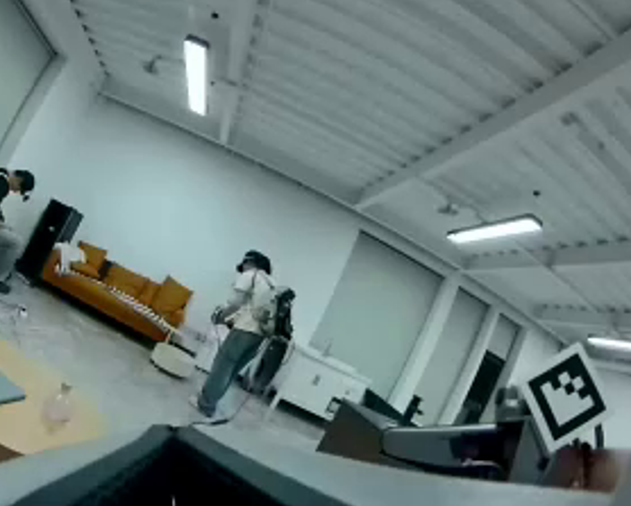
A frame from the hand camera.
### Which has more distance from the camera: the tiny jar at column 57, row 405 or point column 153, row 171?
Point column 153, row 171 is deeper.

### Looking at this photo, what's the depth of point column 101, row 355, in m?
2.378 metres or so.

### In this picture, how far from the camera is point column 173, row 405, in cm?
235.2 centimetres.

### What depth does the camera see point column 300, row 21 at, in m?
Roughly 2.282 metres.

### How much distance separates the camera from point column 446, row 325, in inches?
213.2 inches from the camera.

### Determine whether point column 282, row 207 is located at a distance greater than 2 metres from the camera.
Yep.

